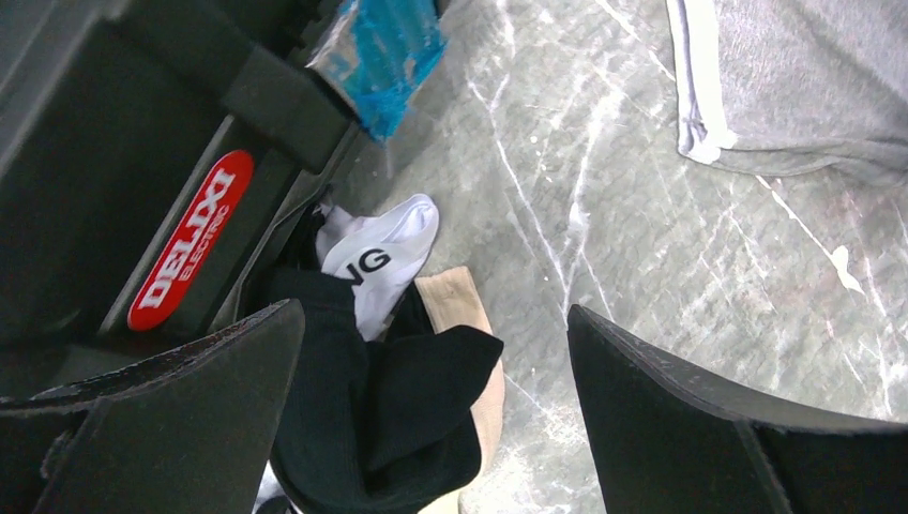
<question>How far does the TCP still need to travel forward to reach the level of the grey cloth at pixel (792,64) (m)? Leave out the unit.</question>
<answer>0.222</answer>
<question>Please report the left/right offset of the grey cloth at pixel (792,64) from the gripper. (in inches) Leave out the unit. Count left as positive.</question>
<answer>-9.3</answer>
